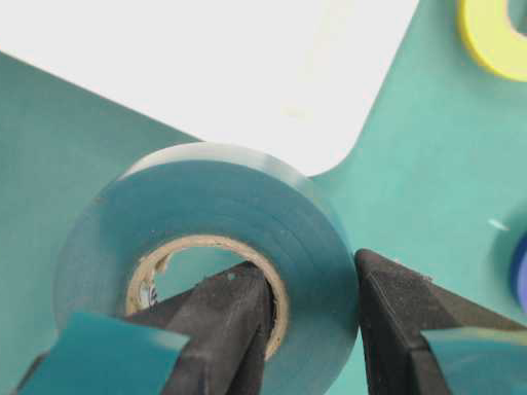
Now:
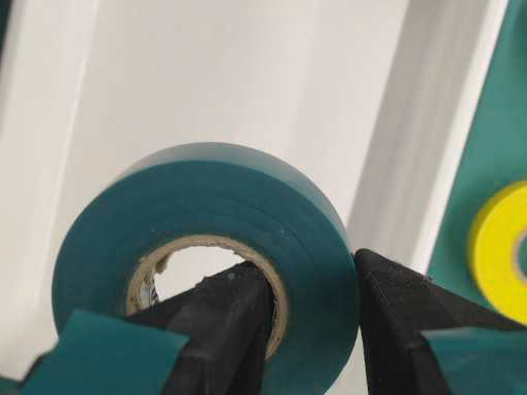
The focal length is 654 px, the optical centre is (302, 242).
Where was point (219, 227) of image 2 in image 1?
moved
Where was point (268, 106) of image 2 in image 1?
out of view
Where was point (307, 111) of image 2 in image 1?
out of view
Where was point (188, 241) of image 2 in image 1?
moved
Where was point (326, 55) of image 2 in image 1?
out of view
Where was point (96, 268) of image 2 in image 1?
moved
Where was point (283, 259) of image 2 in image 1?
moved
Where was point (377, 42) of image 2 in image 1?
out of view
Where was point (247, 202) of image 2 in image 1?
moved
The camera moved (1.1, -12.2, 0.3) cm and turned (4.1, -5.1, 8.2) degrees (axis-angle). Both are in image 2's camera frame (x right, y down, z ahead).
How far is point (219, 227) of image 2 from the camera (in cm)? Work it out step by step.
In image 1: it moved, so can't triangulate
Estimated depth ≈ 14.4 cm
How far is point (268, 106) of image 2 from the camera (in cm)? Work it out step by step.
In image 1: out of view, so can't triangulate
Estimated depth ≈ 34.4 cm
